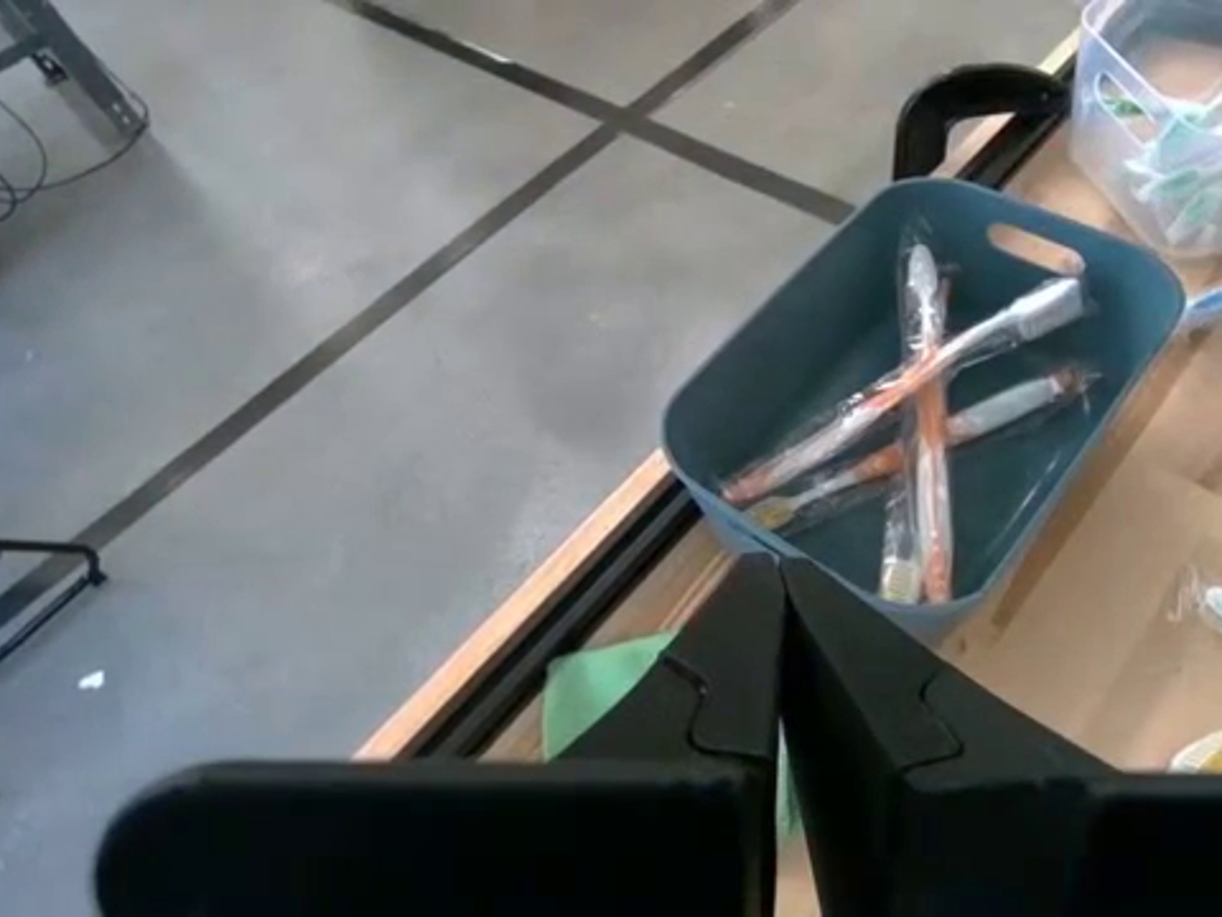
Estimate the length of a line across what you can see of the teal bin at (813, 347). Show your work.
Actual size ≈ 15.5 cm
Edge pixels: (781, 291), (1065, 484)
Size in the image = √((1065 − 781)² + (484 − 291)²) = 343 px
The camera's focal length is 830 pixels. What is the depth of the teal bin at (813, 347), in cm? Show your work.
Depth = focal length × actual size / size in the image = 830 × 15.5 / 343 = 37.5 cm
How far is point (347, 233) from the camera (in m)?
1.97
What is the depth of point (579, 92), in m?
2.18
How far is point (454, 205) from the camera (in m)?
1.98
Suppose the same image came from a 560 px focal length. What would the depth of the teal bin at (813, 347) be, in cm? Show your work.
Depth = focal length × actual size / size in the image = 560 × 15.5 / 343 = 25.3 cm
